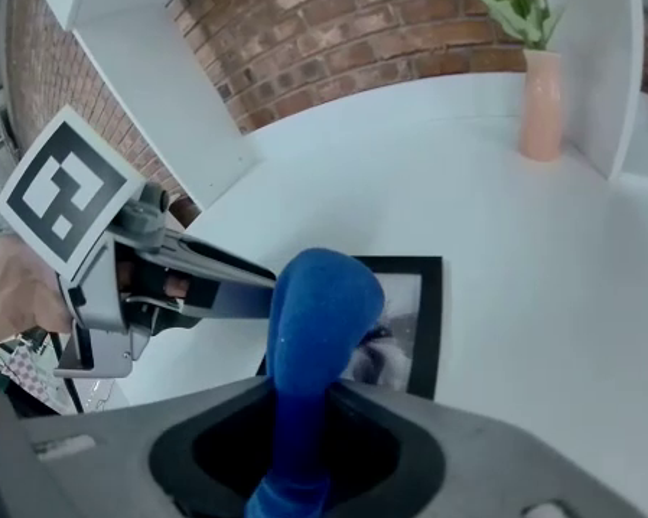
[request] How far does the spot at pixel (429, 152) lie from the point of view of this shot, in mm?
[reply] 291 millimeters
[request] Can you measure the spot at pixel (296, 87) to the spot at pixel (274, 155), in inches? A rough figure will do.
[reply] 7 inches
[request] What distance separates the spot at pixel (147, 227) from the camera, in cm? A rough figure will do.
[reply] 11 centimeters
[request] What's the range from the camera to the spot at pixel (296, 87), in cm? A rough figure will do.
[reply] 47 centimeters
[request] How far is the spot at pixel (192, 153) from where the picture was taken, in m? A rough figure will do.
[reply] 0.42 meters
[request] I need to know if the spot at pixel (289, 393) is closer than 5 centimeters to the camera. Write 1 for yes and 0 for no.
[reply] 0
